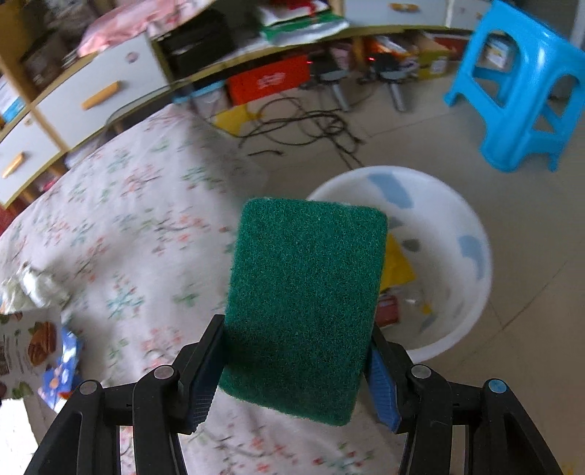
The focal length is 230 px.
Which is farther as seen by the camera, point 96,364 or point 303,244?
point 96,364

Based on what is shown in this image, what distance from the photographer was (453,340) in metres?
0.167

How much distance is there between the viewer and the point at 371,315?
80 mm

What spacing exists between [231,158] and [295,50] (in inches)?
23.29

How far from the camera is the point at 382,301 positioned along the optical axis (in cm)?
31.9

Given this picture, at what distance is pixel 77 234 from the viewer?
247 mm

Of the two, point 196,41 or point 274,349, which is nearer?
point 274,349

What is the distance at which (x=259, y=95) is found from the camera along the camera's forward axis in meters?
0.768

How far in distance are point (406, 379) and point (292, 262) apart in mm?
54

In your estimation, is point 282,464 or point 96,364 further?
point 96,364

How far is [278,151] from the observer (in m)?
0.679

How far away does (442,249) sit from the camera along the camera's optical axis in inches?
10.44

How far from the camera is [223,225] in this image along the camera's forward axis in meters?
0.225

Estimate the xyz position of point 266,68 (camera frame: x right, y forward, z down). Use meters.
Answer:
(-0.083, 0.689, -0.561)

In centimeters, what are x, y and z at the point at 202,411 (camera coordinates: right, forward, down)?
(-2.9, 6.7, 5.3)

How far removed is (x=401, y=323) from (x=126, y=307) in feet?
1.056

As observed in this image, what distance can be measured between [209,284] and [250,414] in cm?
10.6

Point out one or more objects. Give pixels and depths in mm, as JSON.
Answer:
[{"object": "sponge", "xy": [303, 303], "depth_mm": 85}, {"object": "bin", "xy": [471, 289], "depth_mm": 193}]
